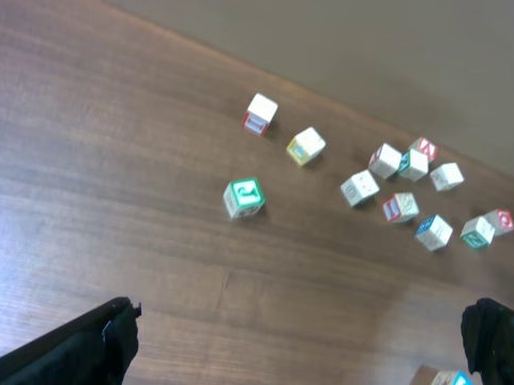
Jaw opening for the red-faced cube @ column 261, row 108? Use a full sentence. For the red-faced cube @ column 261, row 108, the width is 1.2 inches.
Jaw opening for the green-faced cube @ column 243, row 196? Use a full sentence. For the green-faced cube @ column 243, row 196, the width is 1.5 inches.
